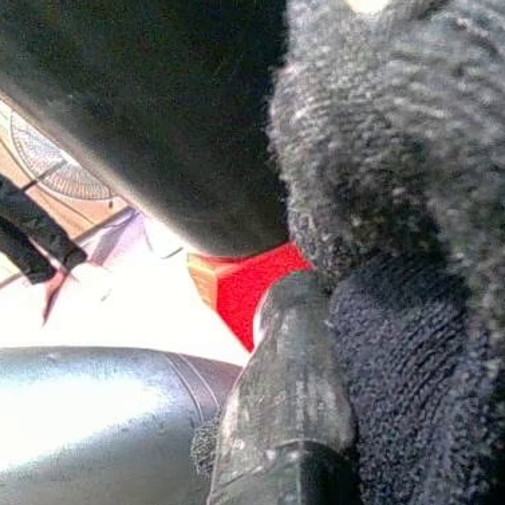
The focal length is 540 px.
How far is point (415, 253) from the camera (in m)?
0.061
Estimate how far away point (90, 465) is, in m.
0.229
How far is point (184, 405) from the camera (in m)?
0.269
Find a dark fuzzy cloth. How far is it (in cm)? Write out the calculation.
Location: (422, 370)
Opposite edges: (358, 425), (502, 400)
Size in pixels = sqrt((502 - 358)^2 + (425 - 400)^2) = 146 px
Real size ≈ 1.5 cm
Distance from the camera = focal length * real size / size in pixels = 540 * 1.5 / 146 = 5.5 cm
